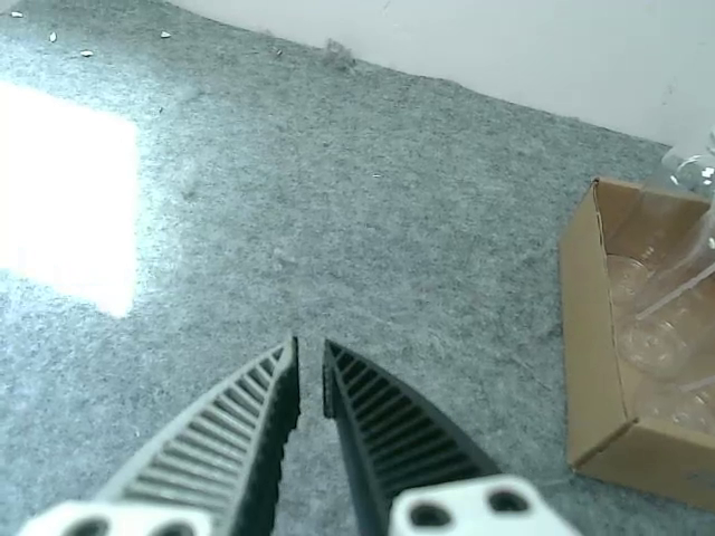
The spot at pixel column 199, row 38 sits 55.4 centimetres from the camera.
The spot at pixel column 324, row 53 sits 54.4 centimetres from the camera.
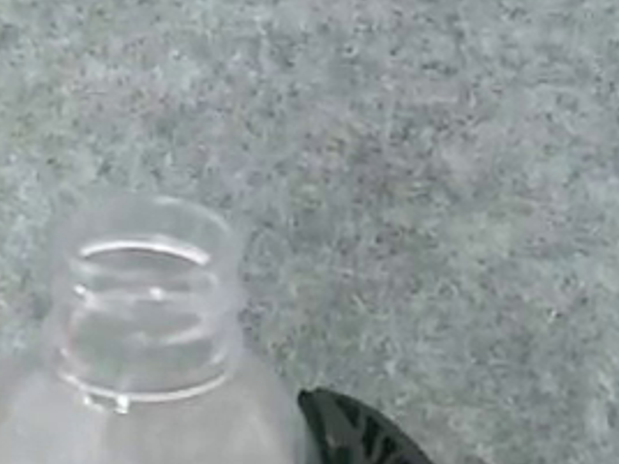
The spot at pixel column 269, row 225 sits 23.6 centimetres from the camera.
The spot at pixel column 516, row 137 sits 25.6 centimetres from the camera.
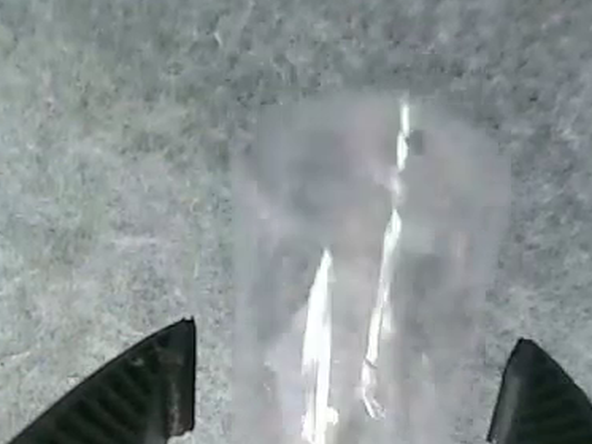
The spot at pixel column 475, row 294 sits 15.8 centimetres from the camera.
The spot at pixel column 153, row 316 sits 18.4 centimetres from the camera.
